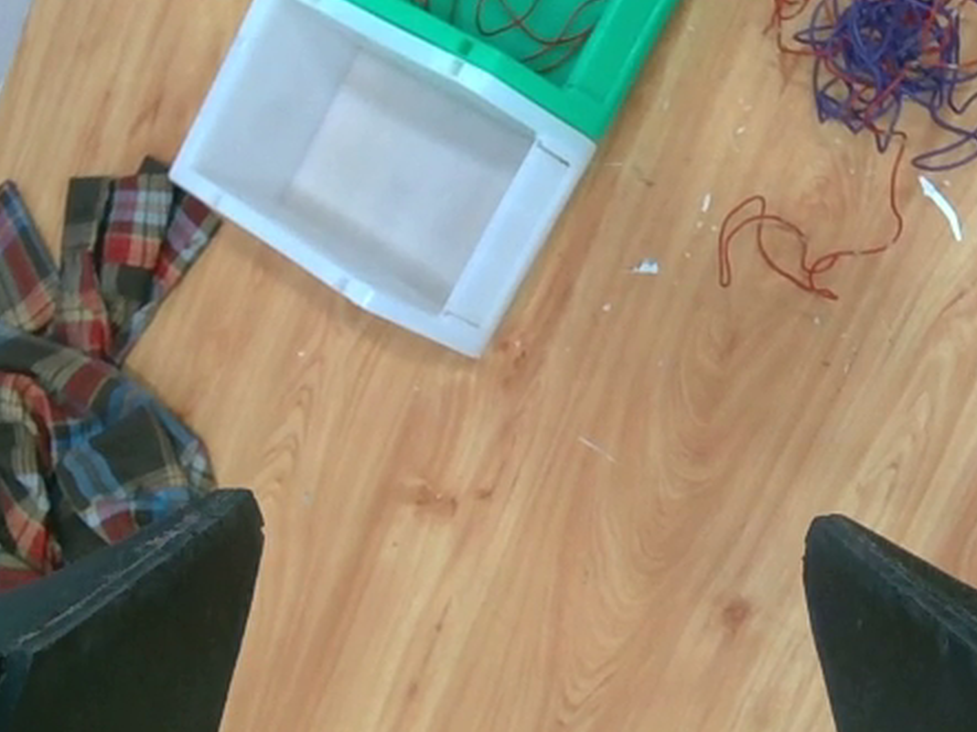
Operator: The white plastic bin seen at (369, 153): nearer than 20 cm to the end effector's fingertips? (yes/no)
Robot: no
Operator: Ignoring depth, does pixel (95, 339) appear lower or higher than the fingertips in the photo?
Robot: higher
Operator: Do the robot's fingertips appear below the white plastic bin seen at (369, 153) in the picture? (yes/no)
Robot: yes
